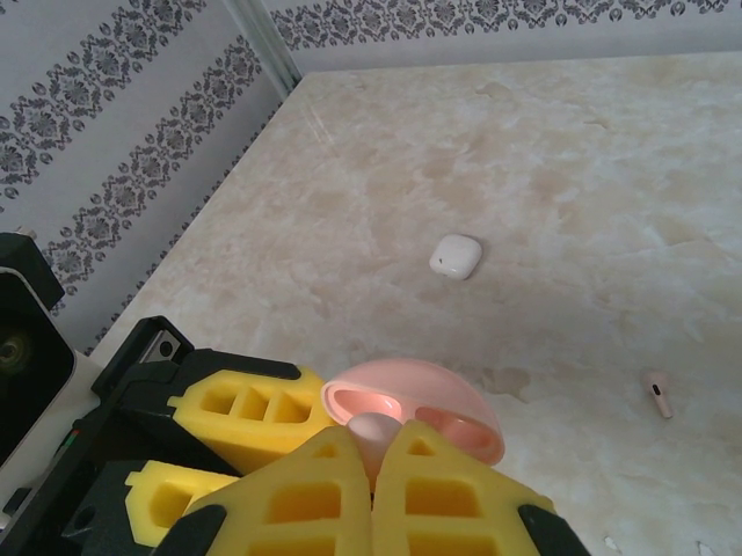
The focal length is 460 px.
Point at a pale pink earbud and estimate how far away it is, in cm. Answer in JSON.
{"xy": [655, 381], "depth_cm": 32.3}
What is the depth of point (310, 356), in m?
0.466
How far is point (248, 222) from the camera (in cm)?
63.0
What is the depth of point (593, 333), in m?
0.371
